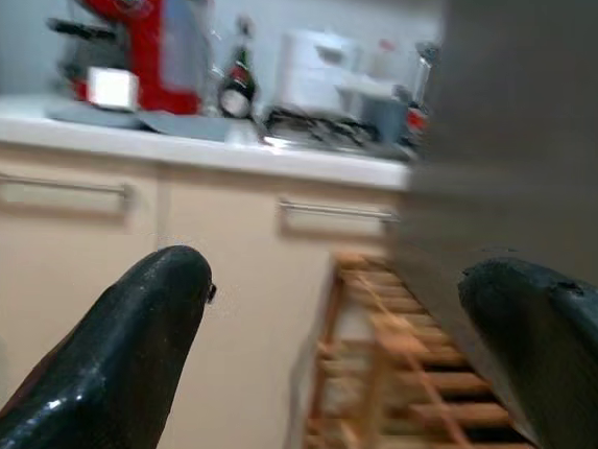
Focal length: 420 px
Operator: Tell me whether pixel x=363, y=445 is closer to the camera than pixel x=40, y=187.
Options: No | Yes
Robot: Yes
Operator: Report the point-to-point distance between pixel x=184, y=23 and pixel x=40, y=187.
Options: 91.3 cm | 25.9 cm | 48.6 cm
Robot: 48.6 cm
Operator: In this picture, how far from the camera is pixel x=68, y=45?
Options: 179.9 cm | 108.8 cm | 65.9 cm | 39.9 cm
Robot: 108.8 cm
